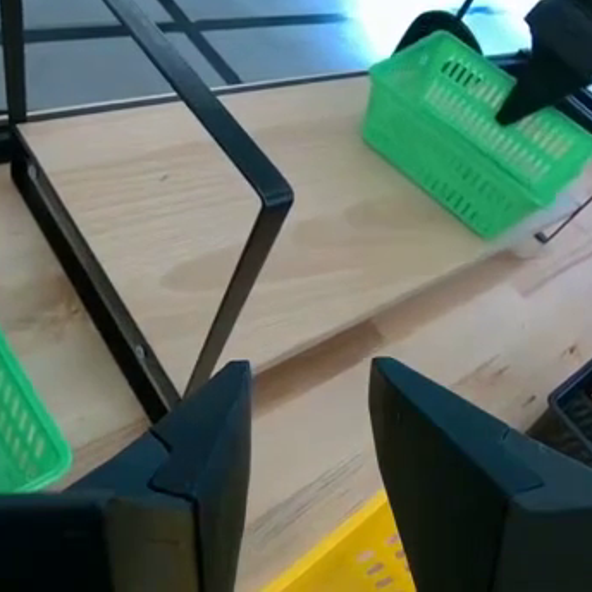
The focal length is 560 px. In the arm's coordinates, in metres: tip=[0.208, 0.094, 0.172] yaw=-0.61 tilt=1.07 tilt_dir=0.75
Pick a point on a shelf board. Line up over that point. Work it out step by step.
Shelf board: pixel (408, 226)
Spot straight below the gripper: (134, 582)
Gap right in the picture ≈ 0.148 m
Gap up in the picture ≈ 0.221 m
Picture right, in the arm's axes = (cos(yaw), sin(yaw)) = (cos(-0.61), sin(-0.61)) = (0.820, -0.573)
Picture up, in the arm's axes = (-sin(yaw), cos(yaw)) = (0.573, 0.820)
Move = gap right · picture right + gap up · picture up = 0.148 · (0.820, -0.573) + 0.221 · (0.573, 0.820) = (0.248, 0.096) m
Target = tip + move = (0.208, 0.094) + (0.248, 0.096) = (0.456, 0.190) m
Length of the move = √(0.248² + 0.096²) = 0.266 m
Lined up to begin with (within 0.02 m)? 0.266 ≥ 0.02, so no
